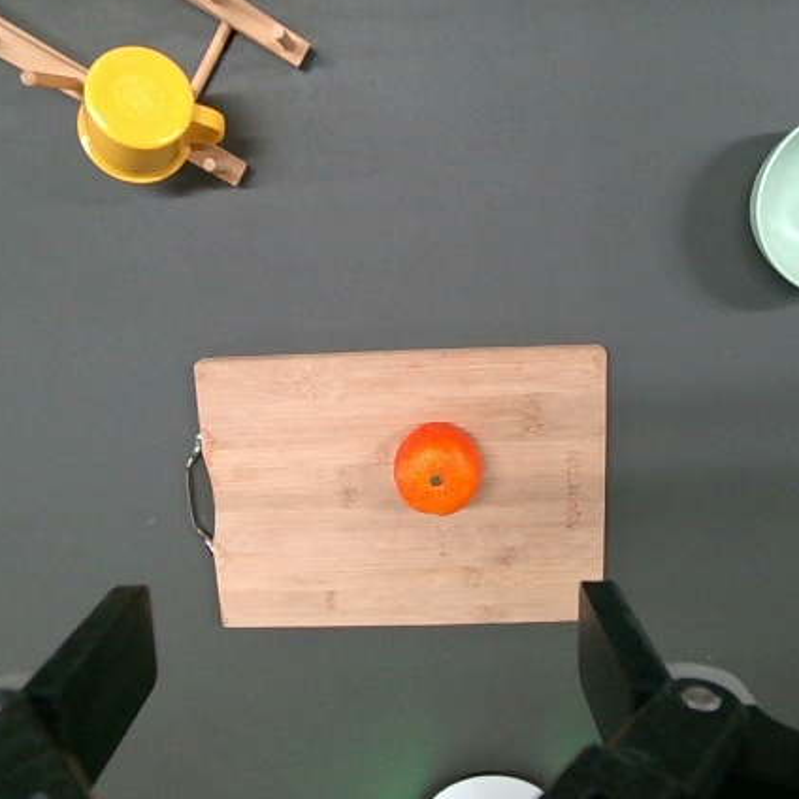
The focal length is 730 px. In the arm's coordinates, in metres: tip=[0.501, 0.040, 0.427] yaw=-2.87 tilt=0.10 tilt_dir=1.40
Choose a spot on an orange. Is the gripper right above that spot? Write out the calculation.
Orange: at (436, 470)
Spot straight below the gripper: (424, 337)
Offset right in the image: about 0.009 m
Offset up in the image: about -0.089 m
Image right, in the arm's axes = (cos(yaw), sin(yaw)) = (cos(-2.87), sin(-2.87)) = (-0.963, -0.268)
Image up, in the arm's axes = (-sin(yaw), cos(yaw)) = (0.268, -0.963)
Move = offset right * image right + offset up * image up = 0.009 * (-0.963, -0.268) + (-0.089) * (0.268, -0.963) = (-0.033, 0.083) m
Goal = tip + move = (0.501, 0.040) + (-0.033, 0.083) = (0.468, 0.123) m
Distance to move = sqrt((-0.033)^2 + 0.083^2) = 0.089 m
Lined up (within 0.02 m)? 0.089 >= 0.02, so no
